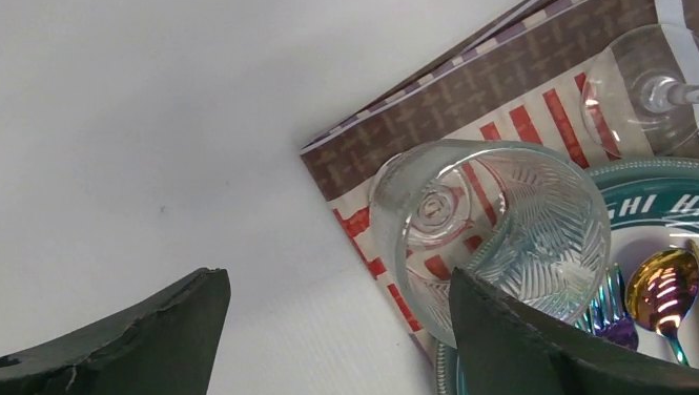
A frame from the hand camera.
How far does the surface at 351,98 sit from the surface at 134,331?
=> About 0.183 m, straight-line.
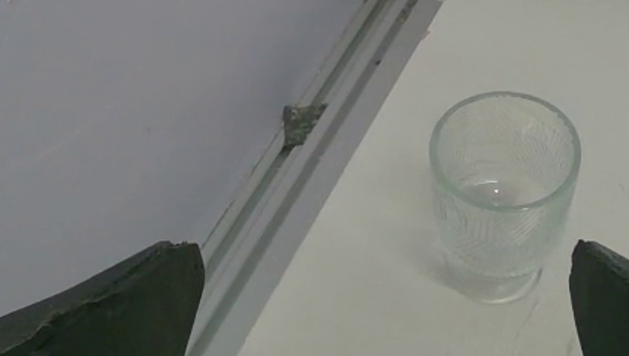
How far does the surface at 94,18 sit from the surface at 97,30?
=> About 0.006 m, straight-line.
